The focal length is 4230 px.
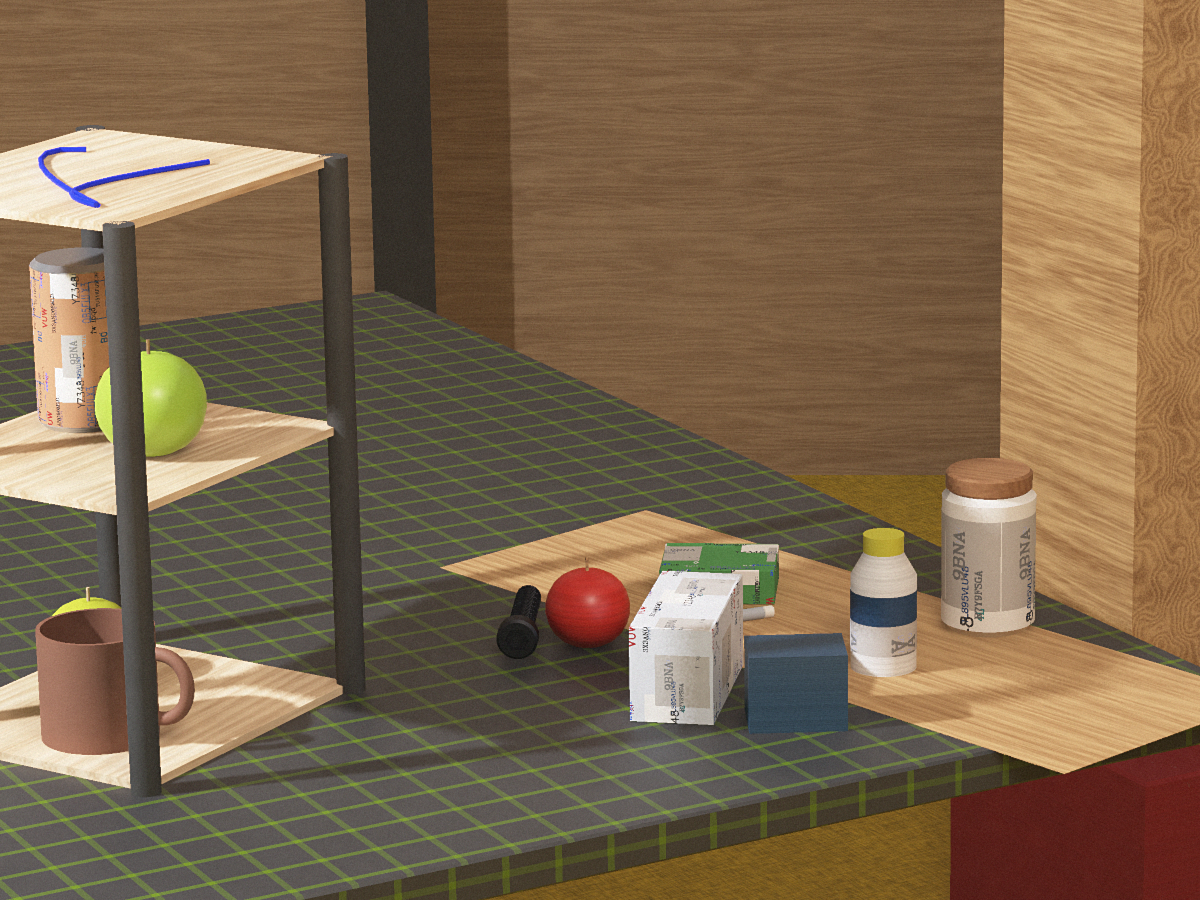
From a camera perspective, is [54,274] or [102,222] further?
[54,274]

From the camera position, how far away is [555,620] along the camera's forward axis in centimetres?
314.2

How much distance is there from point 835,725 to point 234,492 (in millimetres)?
781

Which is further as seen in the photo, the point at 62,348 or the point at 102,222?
the point at 62,348

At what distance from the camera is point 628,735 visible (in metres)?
2.97

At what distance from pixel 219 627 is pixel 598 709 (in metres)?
0.35

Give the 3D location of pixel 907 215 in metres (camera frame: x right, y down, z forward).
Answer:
(0.462, -0.352, 6.349)

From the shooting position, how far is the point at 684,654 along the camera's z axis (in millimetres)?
2978

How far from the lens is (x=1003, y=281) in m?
4.53

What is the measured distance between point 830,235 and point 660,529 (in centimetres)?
295.6

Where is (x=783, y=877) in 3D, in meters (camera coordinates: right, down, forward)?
(0.212, 0.493, 4.879)

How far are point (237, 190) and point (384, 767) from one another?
1.345ft

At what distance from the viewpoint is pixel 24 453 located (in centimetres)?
296.2

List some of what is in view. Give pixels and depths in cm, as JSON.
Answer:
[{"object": "bottle", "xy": [883, 607], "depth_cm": 307.0}, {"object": "block", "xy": [796, 683], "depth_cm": 296.4}]

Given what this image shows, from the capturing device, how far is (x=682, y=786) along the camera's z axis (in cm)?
287.4

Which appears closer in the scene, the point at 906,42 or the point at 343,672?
the point at 343,672

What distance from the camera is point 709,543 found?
331.5 cm

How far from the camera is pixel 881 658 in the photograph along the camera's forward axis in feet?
10.11
